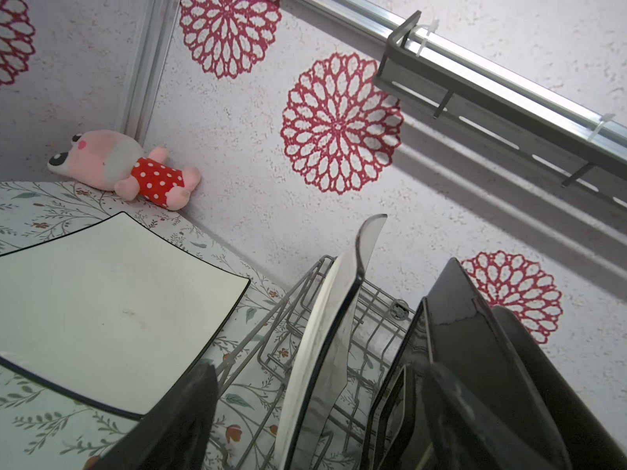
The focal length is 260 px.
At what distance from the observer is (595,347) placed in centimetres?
38.3

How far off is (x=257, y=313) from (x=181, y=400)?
0.329m

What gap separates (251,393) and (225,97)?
0.458 meters

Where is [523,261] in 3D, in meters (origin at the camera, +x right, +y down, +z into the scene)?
(0.320, 0.037, 0.392)

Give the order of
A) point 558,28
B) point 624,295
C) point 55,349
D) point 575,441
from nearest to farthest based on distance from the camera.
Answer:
point 575,441
point 55,349
point 558,28
point 624,295

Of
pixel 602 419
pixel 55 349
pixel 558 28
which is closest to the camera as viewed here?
pixel 55 349

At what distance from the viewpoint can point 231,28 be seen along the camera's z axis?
1.516ft

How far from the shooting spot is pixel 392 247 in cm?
45.1

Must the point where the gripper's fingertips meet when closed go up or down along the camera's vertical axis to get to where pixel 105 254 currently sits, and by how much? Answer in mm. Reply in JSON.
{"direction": "up", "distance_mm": 25}

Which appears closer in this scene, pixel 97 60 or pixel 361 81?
pixel 361 81

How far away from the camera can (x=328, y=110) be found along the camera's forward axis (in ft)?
1.439

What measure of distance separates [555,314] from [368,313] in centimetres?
28.1

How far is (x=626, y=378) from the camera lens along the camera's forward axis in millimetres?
378

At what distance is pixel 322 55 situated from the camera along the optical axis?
42.3 centimetres

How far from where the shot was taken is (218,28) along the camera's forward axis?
1.540ft

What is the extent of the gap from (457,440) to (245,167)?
497mm

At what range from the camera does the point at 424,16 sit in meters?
0.368

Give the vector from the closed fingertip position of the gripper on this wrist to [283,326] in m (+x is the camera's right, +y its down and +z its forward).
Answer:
(-0.045, 0.079, 0.300)

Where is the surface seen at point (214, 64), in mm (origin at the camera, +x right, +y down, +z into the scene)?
(-183, -296, 485)

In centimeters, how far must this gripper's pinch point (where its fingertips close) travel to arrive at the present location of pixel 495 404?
7.2

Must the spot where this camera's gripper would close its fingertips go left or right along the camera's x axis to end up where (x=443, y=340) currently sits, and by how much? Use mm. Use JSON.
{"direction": "right", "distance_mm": 81}

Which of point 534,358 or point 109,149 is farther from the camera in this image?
point 109,149

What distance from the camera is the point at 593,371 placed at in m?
0.390

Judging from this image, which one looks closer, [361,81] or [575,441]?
[575,441]

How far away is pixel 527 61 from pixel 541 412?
42.8 cm

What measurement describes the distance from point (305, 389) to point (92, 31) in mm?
601

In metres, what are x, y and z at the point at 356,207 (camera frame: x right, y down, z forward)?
(0.076, -0.045, 0.455)
